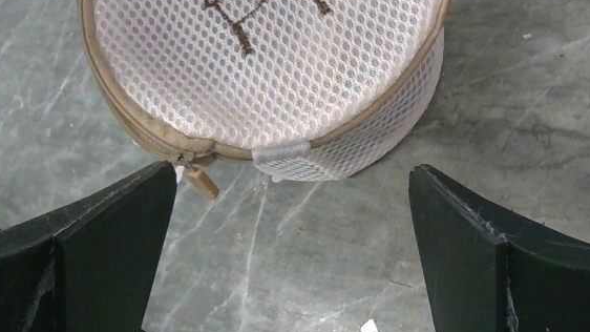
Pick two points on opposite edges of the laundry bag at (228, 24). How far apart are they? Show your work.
Real size: about 15.7 cm
Edge pixels: (82, 24), (443, 24)
Size in pixels = 443 - 82 = 361 px
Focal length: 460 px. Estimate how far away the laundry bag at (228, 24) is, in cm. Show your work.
Distance = focal length * real size / size in pixels = 460 * 15.7 / 361 = 20.0 cm
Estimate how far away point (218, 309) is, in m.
0.30
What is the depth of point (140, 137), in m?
0.19
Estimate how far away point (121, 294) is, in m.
0.11
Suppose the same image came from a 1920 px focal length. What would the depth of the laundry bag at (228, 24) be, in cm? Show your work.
Distance = focal length * real size / size in pixels = 1920 * 15.7 / 361 = 83.5 cm
